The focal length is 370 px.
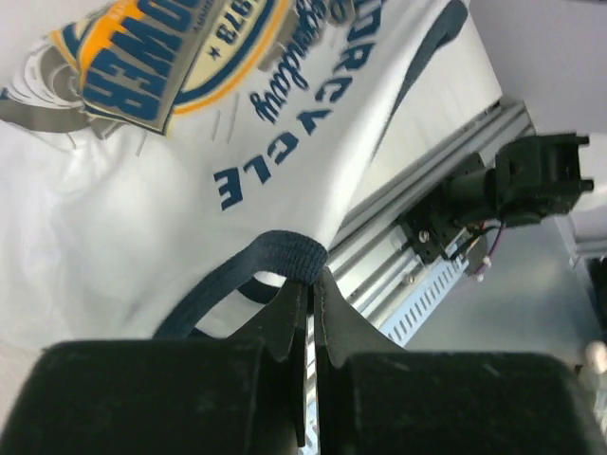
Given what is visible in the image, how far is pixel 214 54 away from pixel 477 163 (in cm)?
42.4

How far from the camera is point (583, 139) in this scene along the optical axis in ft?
1.130

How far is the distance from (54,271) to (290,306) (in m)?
0.208

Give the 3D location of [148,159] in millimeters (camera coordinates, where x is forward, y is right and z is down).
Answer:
(237, -103, -44)

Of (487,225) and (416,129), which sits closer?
(416,129)

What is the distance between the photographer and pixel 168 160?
23.8 cm

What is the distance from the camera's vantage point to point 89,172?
0.803 ft

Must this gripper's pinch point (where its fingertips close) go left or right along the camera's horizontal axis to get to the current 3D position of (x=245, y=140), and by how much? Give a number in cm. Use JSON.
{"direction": "left", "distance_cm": 4.1}

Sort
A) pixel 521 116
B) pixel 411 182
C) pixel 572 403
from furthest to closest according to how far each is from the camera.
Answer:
pixel 521 116, pixel 411 182, pixel 572 403

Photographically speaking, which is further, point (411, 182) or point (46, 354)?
point (411, 182)

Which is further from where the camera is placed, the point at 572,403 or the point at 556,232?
the point at 556,232

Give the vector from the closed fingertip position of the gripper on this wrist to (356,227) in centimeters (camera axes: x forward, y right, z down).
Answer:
(24.2, 4.9, -2.0)

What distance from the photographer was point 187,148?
236 millimetres

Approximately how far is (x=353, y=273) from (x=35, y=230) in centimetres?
26.7

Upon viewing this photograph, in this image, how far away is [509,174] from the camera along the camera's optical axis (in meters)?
0.375

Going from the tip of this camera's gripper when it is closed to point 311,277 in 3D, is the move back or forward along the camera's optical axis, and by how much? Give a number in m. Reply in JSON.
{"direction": "back", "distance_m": 0.026}

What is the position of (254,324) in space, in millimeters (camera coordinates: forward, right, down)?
(88, -13, 23)

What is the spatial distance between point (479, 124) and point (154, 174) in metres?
0.502

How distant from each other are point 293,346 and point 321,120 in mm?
140

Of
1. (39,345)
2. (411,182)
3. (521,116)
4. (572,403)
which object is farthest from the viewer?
(521,116)

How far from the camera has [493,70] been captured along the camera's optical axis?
63.2cm

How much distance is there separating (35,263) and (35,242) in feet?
0.043

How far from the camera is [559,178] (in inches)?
13.58

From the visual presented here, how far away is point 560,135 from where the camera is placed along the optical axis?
0.352 metres

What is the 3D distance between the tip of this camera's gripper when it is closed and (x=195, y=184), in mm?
126

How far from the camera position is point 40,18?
0.247 m

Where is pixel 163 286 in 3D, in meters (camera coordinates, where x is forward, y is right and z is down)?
(0.253, -0.099, 0.040)
